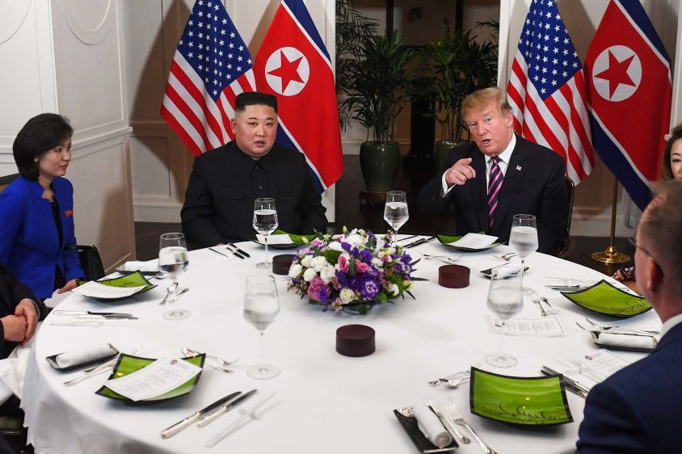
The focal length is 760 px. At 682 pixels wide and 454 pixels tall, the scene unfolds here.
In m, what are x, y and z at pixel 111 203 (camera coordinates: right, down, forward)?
(-1.50, -0.16, 5.04)

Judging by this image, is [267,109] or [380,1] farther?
[380,1]

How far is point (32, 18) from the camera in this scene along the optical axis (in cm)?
418

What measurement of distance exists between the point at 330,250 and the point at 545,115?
11.8ft

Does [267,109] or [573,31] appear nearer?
[267,109]

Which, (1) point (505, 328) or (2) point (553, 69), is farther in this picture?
(2) point (553, 69)

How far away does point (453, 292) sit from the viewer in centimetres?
238

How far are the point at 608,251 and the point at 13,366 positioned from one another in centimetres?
454

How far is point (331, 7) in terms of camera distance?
5.96 meters

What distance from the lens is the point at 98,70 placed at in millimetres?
4777

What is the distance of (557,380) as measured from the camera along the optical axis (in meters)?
1.69

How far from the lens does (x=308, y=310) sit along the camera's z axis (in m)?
2.22

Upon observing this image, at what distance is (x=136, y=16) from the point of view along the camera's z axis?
258 inches

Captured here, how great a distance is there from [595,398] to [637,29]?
4.56 meters

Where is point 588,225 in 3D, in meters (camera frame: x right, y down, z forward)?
(2.08, -0.01, 6.33)

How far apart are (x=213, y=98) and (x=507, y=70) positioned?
2265 mm

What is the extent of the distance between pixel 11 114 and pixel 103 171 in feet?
2.37

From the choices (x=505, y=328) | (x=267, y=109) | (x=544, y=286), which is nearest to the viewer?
(x=505, y=328)

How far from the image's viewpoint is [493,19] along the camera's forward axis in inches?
451

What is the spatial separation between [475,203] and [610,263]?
2427 millimetres

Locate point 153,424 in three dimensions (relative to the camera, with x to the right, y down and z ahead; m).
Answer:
(-0.38, 0.41, 1.58)

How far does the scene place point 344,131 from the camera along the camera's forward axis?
38.8 feet

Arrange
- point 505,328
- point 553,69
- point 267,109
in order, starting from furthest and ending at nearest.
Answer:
point 553,69, point 267,109, point 505,328
